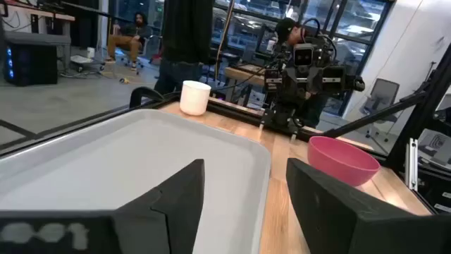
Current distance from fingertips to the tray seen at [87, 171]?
I'd put it at 13.1 inches.
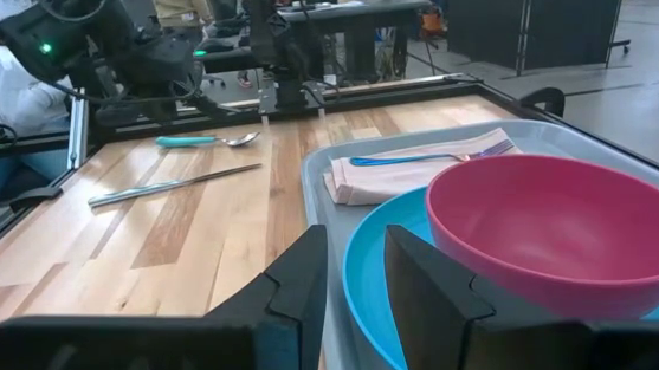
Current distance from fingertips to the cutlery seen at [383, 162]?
I'd put it at 15.4 inches.
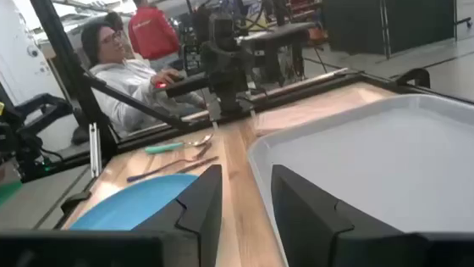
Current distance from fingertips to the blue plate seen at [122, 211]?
I'd put it at 17.1 inches.
